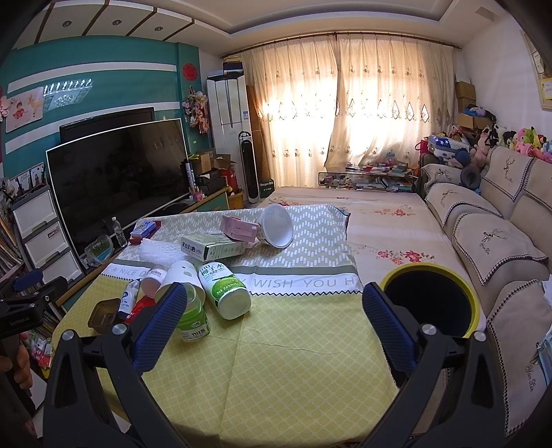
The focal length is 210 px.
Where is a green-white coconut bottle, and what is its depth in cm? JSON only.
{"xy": [223, 288], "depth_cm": 27.0}
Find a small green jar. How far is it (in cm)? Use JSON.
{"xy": [191, 319], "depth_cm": 23.6}
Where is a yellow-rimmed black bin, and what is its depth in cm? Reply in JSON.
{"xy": [431, 303], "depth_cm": 37.5}
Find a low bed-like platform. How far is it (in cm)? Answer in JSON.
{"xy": [380, 221], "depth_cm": 159.4}
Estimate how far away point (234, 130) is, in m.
2.48
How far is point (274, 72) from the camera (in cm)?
236.5
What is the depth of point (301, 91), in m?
2.39
